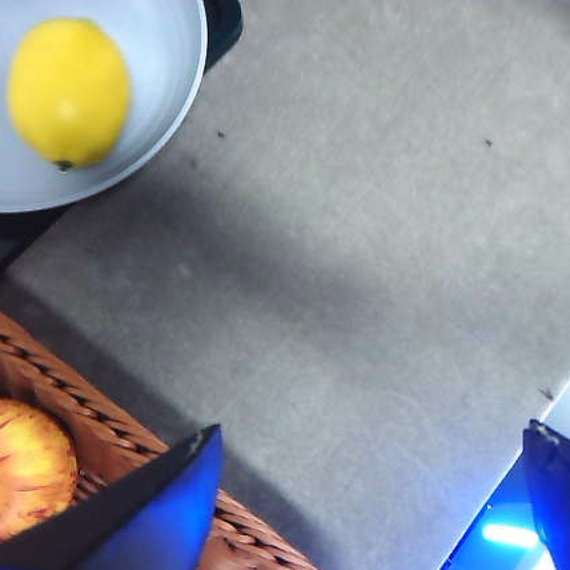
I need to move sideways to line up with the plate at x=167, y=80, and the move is 12.2 centimetres left.
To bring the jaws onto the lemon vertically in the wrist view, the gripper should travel 7.3 centimetres up.
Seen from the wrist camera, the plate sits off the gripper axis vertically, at 7.9 centimetres up.
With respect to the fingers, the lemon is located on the left.
